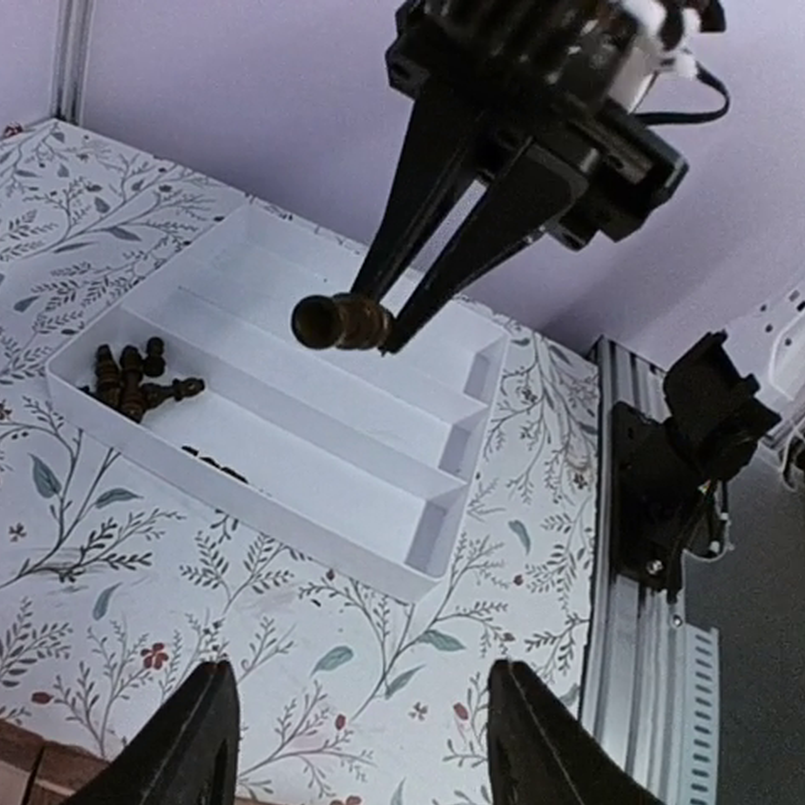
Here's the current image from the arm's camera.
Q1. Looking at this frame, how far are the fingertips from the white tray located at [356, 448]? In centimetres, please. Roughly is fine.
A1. 28

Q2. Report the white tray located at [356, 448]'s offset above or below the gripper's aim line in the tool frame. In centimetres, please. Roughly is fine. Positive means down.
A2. 10

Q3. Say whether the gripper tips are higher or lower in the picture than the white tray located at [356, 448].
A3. lower

